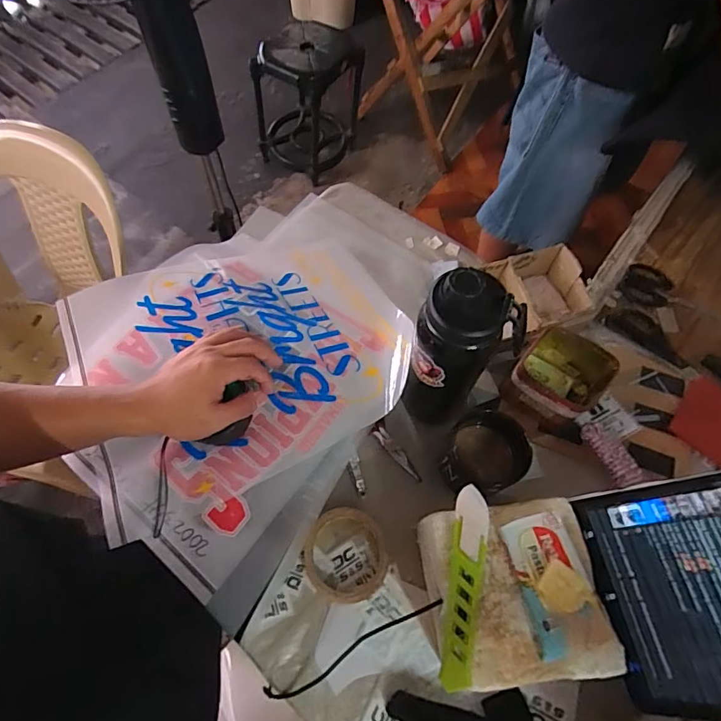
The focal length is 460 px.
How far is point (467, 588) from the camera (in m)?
0.393
